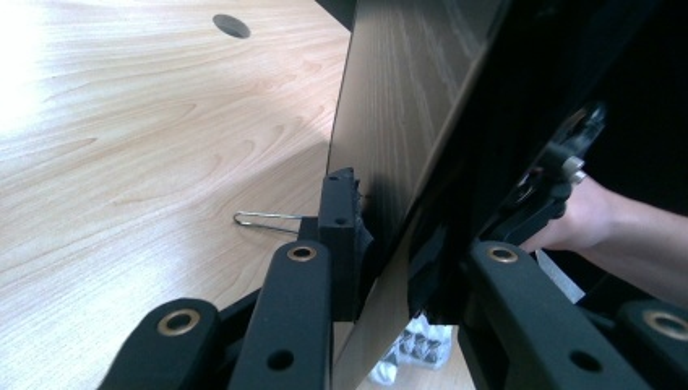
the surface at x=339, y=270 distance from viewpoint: 3 inches.
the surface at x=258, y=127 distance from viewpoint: 14 inches.
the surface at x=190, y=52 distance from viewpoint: 15 inches.
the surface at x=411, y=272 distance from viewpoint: 3 inches.
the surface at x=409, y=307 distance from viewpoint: 3 inches.
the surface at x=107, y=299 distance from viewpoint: 8 inches.
